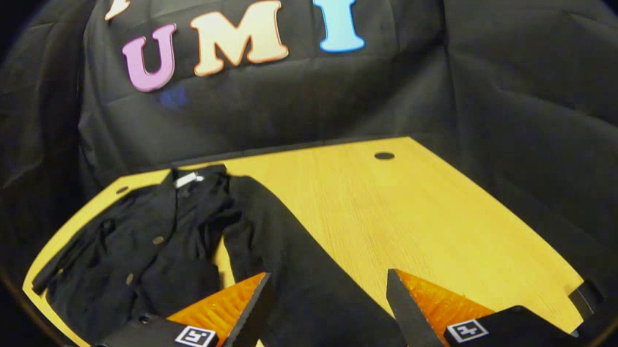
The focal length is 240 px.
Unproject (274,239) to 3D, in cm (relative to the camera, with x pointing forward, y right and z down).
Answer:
(34.2, -5.1, 10.9)

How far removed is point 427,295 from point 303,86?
2.811 ft

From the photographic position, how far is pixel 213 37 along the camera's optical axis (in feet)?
2.411

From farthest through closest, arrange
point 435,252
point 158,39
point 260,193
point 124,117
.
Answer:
point 124,117 → point 158,39 → point 260,193 → point 435,252

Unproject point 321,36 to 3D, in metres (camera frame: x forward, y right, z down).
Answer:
(0.751, 0.038, -0.571)

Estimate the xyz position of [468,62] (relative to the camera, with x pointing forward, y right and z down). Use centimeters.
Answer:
(69.0, 59.7, -50.3)

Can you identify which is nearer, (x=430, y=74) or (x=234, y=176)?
(x=234, y=176)

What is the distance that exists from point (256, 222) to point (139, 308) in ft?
0.816

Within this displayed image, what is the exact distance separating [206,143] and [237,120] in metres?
0.168

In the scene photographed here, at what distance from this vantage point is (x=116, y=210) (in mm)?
464

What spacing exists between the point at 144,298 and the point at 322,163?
1.676 feet

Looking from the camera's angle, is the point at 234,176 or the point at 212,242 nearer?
the point at 212,242

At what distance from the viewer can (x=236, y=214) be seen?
0.392m

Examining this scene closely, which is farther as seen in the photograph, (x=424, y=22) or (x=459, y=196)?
(x=424, y=22)

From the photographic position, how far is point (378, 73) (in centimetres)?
81.7

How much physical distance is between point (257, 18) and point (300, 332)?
1.011 m

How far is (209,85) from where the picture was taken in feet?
2.668

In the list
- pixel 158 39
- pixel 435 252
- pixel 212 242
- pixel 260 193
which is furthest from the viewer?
pixel 158 39

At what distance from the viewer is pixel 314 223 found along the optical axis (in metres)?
0.376

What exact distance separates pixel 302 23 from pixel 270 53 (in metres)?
0.177

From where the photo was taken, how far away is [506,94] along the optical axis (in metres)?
0.580

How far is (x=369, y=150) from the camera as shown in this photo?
25.65 inches

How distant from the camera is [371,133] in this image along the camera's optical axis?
3.064 ft
